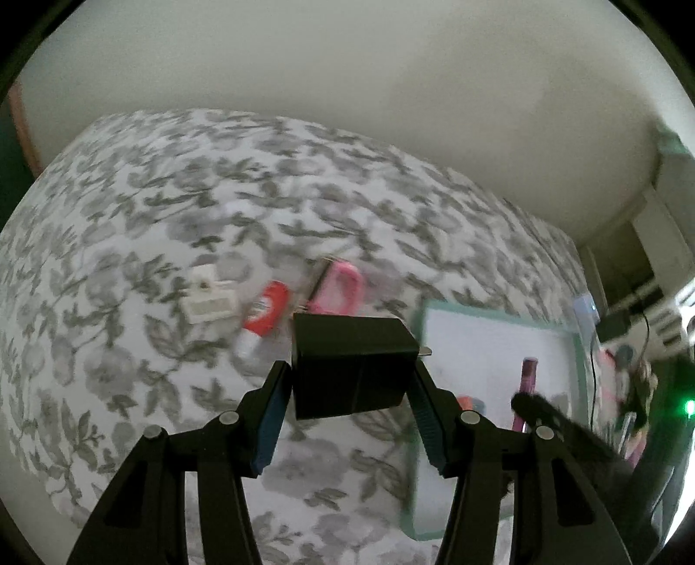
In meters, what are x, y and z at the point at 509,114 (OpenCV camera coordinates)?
(0.298, -0.335, 0.332)

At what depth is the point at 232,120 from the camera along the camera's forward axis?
377 millimetres

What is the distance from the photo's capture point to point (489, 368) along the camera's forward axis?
0.27m

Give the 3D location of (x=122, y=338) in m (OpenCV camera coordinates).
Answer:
(-0.226, 0.040, 0.197)

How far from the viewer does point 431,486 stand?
0.662 feet

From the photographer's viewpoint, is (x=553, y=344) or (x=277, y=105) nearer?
(x=553, y=344)

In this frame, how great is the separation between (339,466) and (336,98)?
1.773 feet

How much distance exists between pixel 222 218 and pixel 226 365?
170 millimetres

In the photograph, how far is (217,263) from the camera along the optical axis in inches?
10.12

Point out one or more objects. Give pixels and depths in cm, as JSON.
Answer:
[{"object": "pink carabiner", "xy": [341, 289], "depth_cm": 27.4}, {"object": "black plug adapter", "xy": [353, 365], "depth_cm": 10.0}, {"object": "tray", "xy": [487, 335], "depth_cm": 28.6}, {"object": "white clip", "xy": [210, 296], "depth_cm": 20.6}]

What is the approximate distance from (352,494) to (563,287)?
0.48 meters

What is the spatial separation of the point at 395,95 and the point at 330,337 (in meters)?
0.46

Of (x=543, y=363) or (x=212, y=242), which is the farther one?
(x=543, y=363)

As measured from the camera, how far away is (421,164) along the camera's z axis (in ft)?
1.35

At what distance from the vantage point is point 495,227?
38.4cm

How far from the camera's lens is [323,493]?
0.610 feet

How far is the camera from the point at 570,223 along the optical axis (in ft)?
1.55
